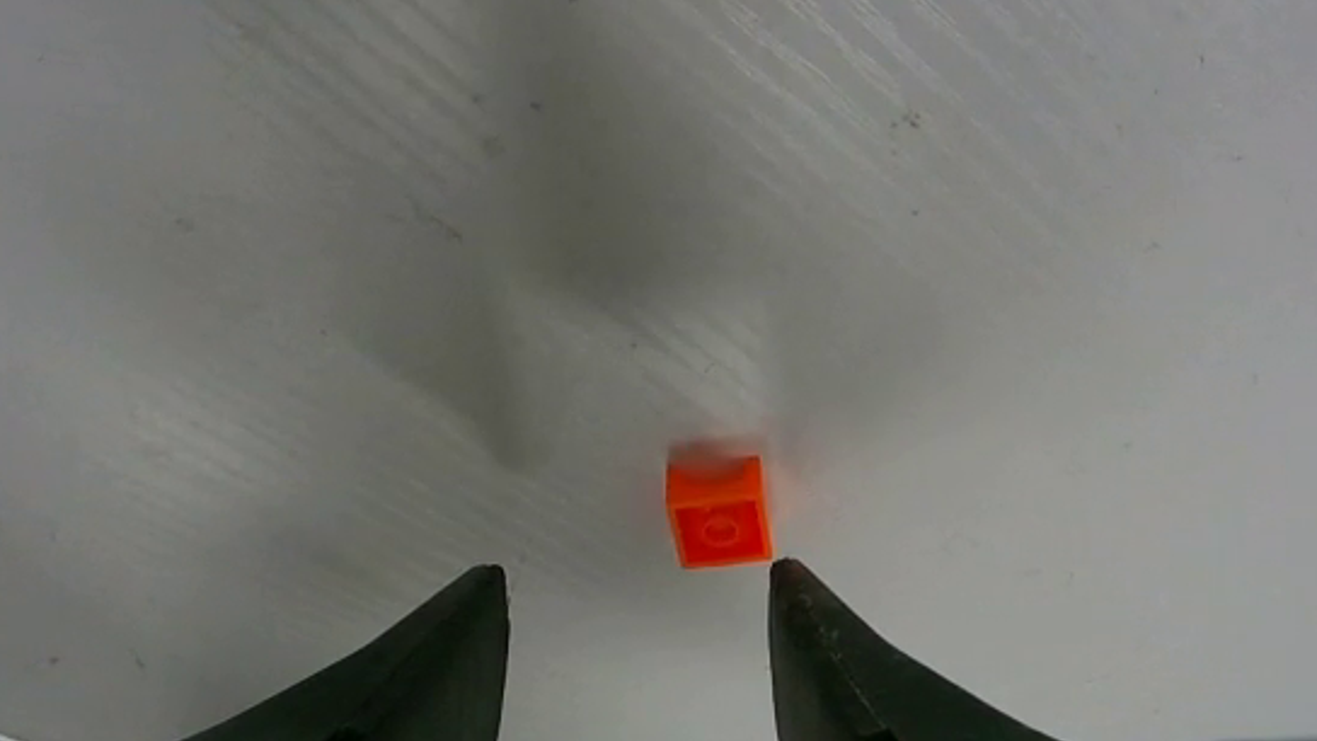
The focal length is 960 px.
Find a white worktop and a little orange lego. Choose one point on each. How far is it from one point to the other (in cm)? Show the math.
White worktop: at (1054, 182), depth ≈ 12.7 cm
Little orange lego: at (717, 509), depth ≈ 16.0 cm
Offset across the image ≈ 6.3 cm
Depth offset = 16.0 - 12.7 = 3.3 cm
Straight-line distance = √(offset across the image² + depth offset²) = √(6.3² + 3.3²) = 7.1 cm
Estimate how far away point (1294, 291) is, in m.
0.137
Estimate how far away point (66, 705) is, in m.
0.216
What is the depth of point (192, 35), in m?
0.116
